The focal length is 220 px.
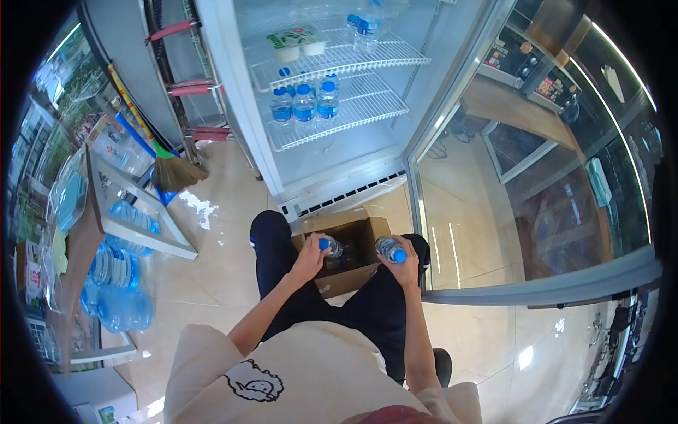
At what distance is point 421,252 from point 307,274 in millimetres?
351

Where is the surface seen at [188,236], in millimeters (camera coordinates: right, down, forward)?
(-851, 143, 1020)

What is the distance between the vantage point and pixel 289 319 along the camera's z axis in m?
0.498

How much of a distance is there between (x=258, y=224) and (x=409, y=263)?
46.8 cm

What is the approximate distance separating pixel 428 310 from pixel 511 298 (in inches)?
29.68

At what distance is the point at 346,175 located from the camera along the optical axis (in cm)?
86.6

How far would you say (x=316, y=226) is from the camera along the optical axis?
0.761m

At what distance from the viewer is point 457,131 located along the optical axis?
4.548 feet

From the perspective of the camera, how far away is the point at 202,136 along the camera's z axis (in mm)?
908

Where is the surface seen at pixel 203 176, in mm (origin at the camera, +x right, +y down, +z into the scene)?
(-822, -219, 1133)

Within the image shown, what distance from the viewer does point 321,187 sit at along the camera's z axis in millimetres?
845

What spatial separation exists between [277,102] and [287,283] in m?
0.471

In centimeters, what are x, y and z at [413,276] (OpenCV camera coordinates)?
(20.7, 17.5, 54.4)

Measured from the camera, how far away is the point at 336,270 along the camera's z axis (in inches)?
41.48

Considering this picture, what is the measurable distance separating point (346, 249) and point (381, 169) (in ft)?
1.424

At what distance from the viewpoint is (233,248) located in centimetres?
103.6

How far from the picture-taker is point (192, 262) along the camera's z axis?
968 mm
